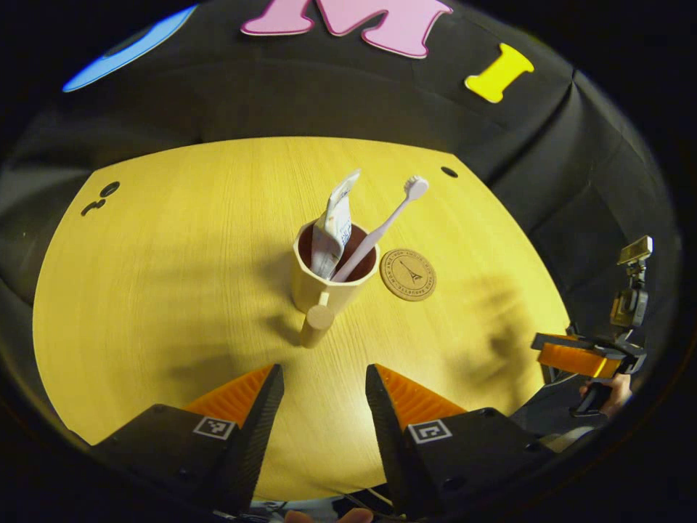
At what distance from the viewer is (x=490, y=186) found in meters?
0.74

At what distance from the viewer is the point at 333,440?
18.0cm

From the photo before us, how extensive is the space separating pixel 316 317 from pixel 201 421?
0.371ft

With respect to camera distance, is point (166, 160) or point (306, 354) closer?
point (306, 354)

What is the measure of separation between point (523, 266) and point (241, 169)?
640 mm

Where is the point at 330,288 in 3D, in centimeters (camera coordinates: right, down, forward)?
(-1.4, 2.4, 18.4)

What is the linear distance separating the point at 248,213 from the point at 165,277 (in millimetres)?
160

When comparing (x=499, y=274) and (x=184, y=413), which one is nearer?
(x=184, y=413)

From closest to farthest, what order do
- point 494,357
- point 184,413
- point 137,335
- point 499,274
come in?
point 184,413, point 137,335, point 494,357, point 499,274

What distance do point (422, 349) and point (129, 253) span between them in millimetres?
436

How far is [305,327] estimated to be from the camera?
6.77 inches

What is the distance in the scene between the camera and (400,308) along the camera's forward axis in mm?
293

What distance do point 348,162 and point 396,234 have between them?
0.23 metres

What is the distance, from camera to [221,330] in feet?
0.71

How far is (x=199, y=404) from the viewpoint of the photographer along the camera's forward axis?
0.07 metres

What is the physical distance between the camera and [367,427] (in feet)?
0.64

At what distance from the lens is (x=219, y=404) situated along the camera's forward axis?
7.9 centimetres

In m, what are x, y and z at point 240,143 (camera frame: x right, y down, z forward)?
(-0.235, -0.305, 0.420)

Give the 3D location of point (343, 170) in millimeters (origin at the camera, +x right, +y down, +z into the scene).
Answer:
(-7, -210, 439)

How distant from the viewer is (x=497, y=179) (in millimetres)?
704

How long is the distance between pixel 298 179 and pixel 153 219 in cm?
26.4

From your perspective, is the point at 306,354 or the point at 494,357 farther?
the point at 494,357

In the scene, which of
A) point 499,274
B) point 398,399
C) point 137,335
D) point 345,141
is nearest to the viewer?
point 398,399
